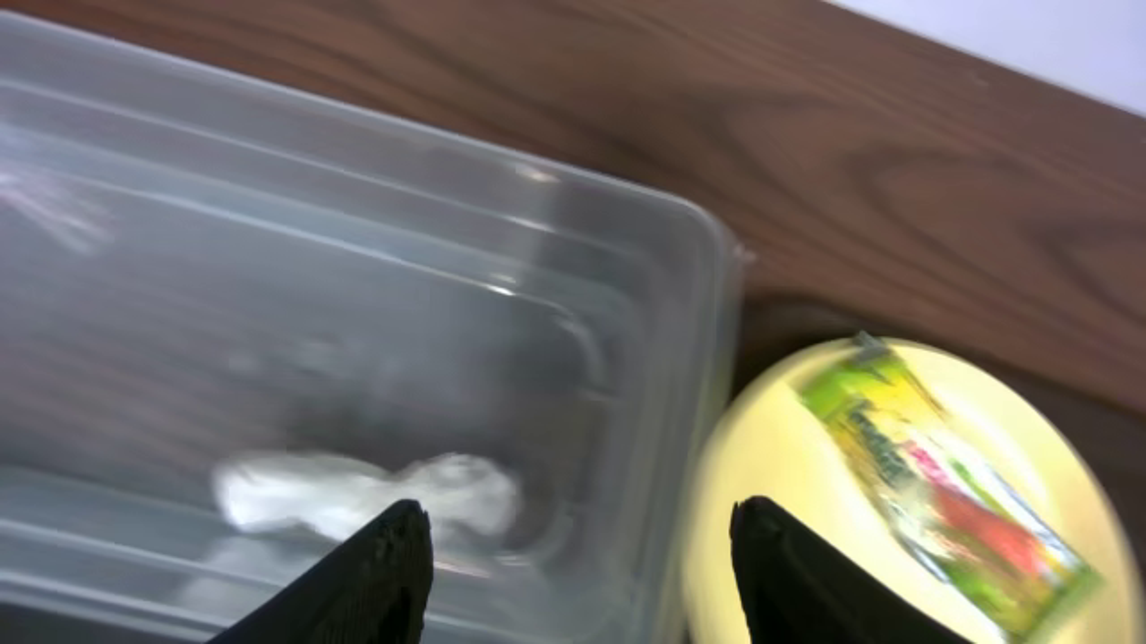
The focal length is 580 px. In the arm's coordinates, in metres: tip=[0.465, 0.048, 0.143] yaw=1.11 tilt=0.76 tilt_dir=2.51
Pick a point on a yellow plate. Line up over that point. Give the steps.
Yellow plate: at (774, 457)
Spot straight below the gripper: (518, 508)
Gap right in the picture ≈ 0.106 m
Gap up in the picture ≈ 0.021 m
Picture right, in the arm's axes = (cos(yaw), sin(yaw)) = (cos(1.11), sin(1.11)) = (0.445, 0.896)
Picture up, in the arm's axes = (-sin(yaw), cos(yaw)) = (-0.896, 0.445)
Move = gap right * picture right + gap up * picture up = 0.106 * (0.445, 0.896) + 0.021 * (-0.896, 0.445) = (0.028, 0.104) m
New position = tip + move = (0.465, 0.048) + (0.028, 0.104) = (0.493, 0.152) m
Length of the move = sqrt(0.028^2 + 0.104^2) = 0.108 m
Already lined up (within 0.02 m)? 0.108 >= 0.02, so no
